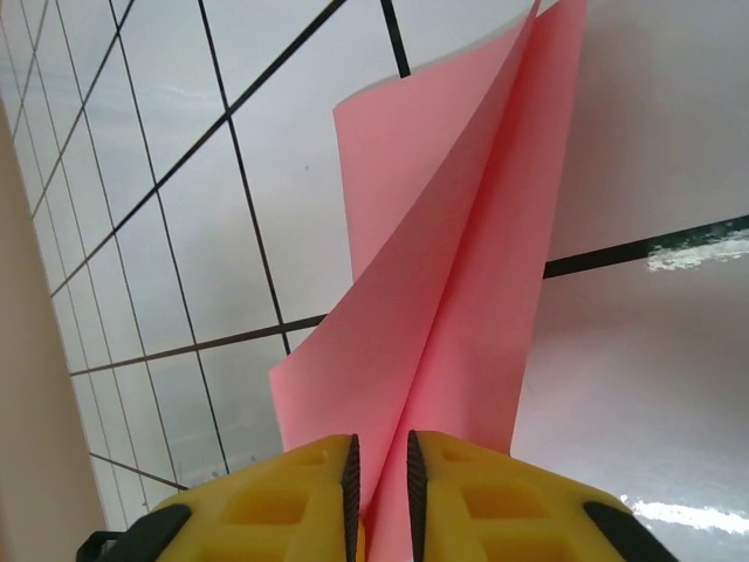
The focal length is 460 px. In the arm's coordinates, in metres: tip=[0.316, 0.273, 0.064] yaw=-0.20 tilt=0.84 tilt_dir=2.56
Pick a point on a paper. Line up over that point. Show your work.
Paper: pixel (442, 321)
Spot straight below the gripper: (497, 395)
Gap right in the picture: about -0.017 m
Gap up in the picture: about 0.017 m
Picture right, in the arm's axes = (cos(yaw), sin(yaw)) = (cos(-0.20), sin(-0.20)) = (0.980, -0.199)
Picture up, in the arm's axes = (-sin(yaw), cos(yaw)) = (0.199, 0.980)
Move = gap right * picture right + gap up * picture up = -0.017 * (0.980, -0.199) + 0.017 * (0.199, 0.980) = (-0.013, 0.020) m
Goal = tip + move = (0.316, 0.273) + (-0.013, 0.020) = (0.303, 0.293) m
Length of the move = sqrt((-0.013)^2 + 0.020^2) = 0.024 m
Lined up before moving (within 0.02 m)? 0.024 >= 0.02, so no
